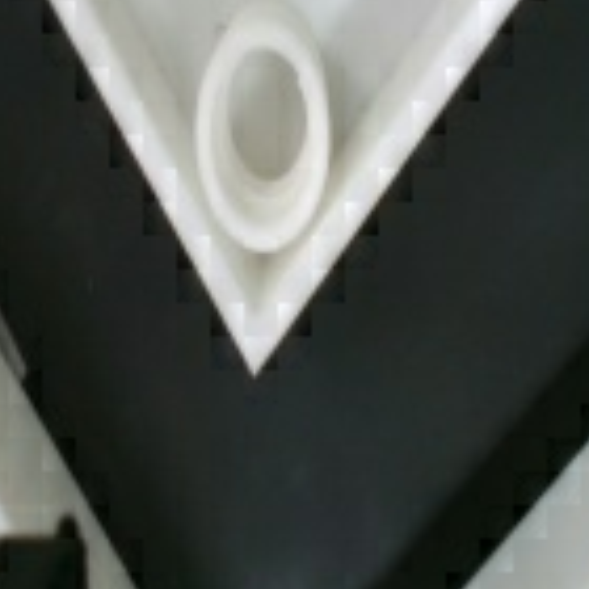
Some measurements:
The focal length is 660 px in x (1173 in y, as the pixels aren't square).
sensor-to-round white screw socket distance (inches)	8.3
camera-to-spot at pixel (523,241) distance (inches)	8.7
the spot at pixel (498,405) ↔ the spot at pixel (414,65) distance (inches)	3.1
